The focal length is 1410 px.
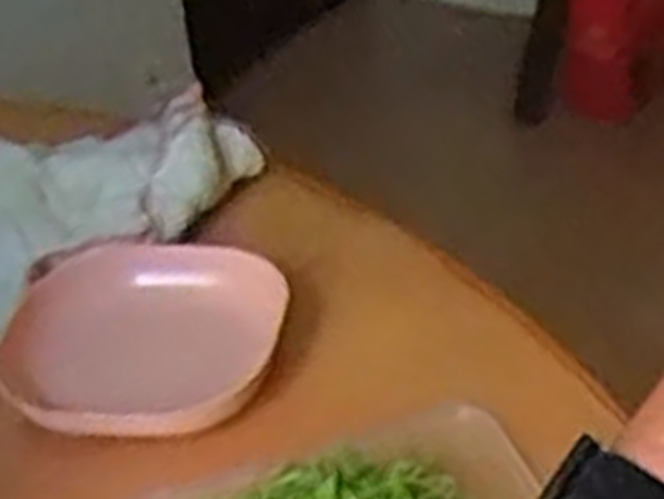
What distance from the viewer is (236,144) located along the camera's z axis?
79.6 centimetres

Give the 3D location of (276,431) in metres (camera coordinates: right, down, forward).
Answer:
(-0.025, 0.083, 0.640)

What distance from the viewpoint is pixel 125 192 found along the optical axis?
77.6 cm

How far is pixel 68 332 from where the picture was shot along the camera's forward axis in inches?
26.11

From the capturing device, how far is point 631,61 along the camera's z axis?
2526 millimetres

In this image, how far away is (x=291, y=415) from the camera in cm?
64.3

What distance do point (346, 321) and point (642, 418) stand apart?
0.32 m

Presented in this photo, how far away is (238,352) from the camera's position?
657mm

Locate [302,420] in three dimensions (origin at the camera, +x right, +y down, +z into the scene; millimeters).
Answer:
(-13, 79, 648)

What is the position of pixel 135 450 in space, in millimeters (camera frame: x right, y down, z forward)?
(-89, 91, 640)

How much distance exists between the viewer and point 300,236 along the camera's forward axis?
2.441ft

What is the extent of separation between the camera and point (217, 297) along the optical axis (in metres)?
0.69

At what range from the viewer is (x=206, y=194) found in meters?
0.77
